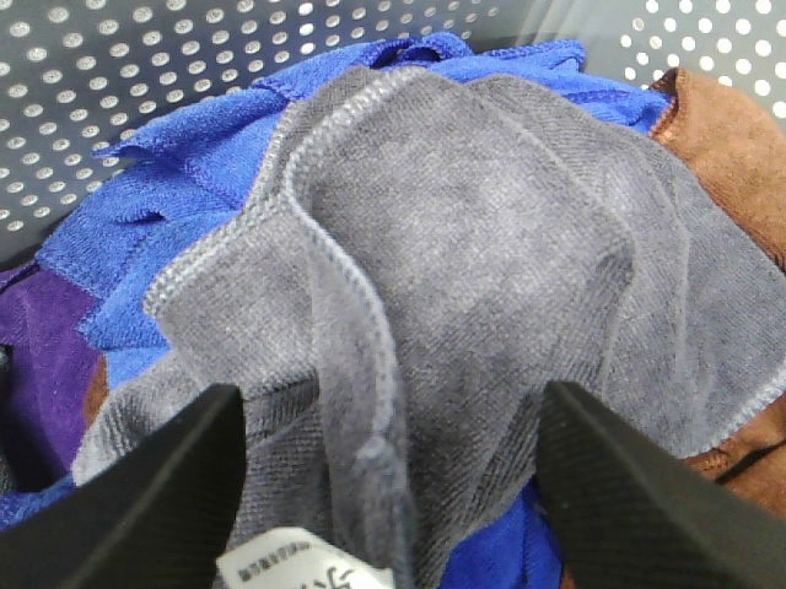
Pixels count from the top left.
is it lined up with the towel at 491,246 within 0.02 m or not
Return JSON. Answer: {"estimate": false}
How far away is the blue cloth at 186,147 from the hand's fingertips, in m? Round it. Return JSON. Answer: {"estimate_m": 0.14}
Should the jaws be shifted right to match up with the brown cloth at 725,147? Return JSON. Answer: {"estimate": true}
lateral delta fingertips to the purple cloth at 37,356
I need it in m. Round it. Return JSON. Use signs: + is left. Answer: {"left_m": 0.13}
Gripper needs to go left or right to reach the basket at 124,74? Return JSON. Answer: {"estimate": "left"}
Forward gap along the tool axis between gripper tips and the towel, in m? Round it. Return JSON. Answer: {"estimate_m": 0.04}
